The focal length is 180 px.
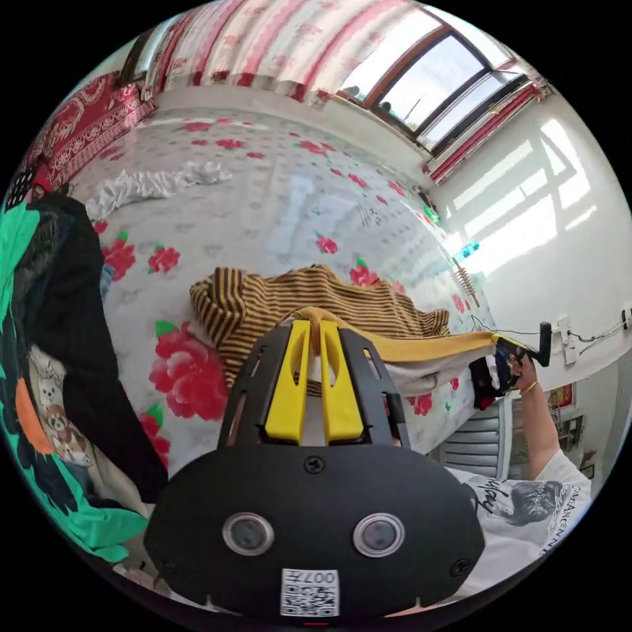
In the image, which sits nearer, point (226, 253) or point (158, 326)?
point (158, 326)

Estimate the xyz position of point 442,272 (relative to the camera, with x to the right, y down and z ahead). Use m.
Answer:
(0.761, -0.296, 0.948)

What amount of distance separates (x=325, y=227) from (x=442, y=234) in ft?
4.28

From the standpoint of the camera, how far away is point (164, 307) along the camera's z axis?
0.31 metres

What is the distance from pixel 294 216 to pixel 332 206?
0.21 m

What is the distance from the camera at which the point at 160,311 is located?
30.1cm

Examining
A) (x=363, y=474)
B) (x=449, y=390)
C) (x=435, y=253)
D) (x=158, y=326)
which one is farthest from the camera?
(x=435, y=253)

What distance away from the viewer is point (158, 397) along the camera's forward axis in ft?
0.82

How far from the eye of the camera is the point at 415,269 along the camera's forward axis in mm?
779

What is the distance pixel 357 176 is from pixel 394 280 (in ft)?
2.56

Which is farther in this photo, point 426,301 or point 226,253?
point 426,301

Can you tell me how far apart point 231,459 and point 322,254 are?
1.819ft

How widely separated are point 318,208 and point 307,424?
69.3 cm

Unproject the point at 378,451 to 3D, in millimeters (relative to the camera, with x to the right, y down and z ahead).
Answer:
(20, 42, 49)

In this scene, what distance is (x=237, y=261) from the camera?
41.5cm

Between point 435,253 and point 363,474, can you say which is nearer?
point 363,474

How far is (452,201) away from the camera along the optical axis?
126.5cm

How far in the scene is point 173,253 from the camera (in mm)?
347

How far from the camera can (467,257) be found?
1.08 m

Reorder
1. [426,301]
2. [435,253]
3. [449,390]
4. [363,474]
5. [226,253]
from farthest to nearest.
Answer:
1. [435,253]
2. [426,301]
3. [449,390]
4. [226,253]
5. [363,474]

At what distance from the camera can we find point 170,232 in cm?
35.7

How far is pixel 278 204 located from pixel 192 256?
0.34m

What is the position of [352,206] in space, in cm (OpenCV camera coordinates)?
(15.8, -51.7, 73.2)
